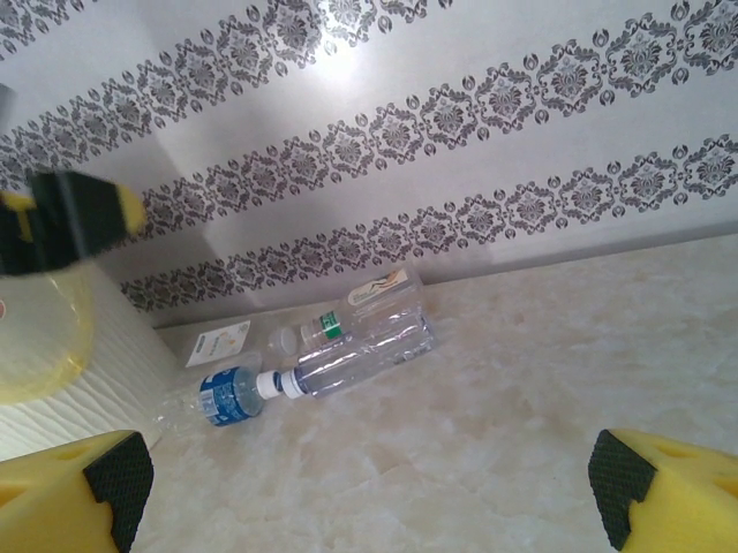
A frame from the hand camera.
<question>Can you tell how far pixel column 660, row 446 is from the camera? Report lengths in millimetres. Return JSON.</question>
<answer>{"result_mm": 81}</answer>
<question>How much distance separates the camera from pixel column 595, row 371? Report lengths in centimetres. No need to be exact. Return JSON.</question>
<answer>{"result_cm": 42}</answer>
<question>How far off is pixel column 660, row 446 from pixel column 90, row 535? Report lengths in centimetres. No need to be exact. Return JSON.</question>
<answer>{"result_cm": 10}</answer>
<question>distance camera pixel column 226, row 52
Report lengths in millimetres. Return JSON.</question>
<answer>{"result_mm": 474}</answer>
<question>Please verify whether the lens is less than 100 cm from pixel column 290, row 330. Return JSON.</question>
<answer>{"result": true}</answer>
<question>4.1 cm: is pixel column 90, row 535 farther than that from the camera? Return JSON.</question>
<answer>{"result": true}</answer>
